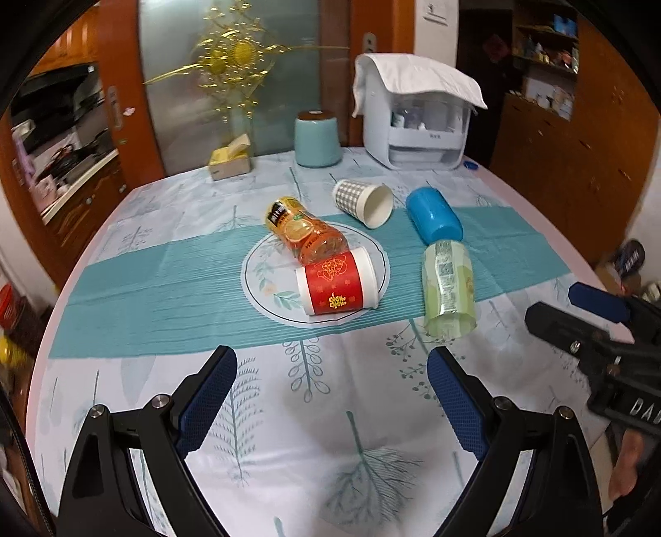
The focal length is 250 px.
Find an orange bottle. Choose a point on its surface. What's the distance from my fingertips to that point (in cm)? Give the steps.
Where the fingertips would meet: at (328, 346), depth ≈ 13.1 cm
Orange bottle: at (304, 231), depth ≈ 30.3 cm
Forward = object depth − fingertip depth = 30.3 − 13.1 = 17.2 cm
Right of the fingertips ≈ -2.9 cm
Down from the fingertips ≈ -9.3 cm
Total distance = √(forward² + right² + down²) = √(17.2² + (-2.9)² + (-9.3)²) = 19.8 cm
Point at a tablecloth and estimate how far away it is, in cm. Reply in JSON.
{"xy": [289, 434], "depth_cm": 19.8}
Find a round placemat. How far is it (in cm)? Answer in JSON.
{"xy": [265, 285], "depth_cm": 32.1}
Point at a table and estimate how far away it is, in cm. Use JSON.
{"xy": [510, 237], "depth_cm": 39.9}
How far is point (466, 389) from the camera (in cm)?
7.5
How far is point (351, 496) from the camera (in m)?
0.157
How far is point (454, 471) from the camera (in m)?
0.162
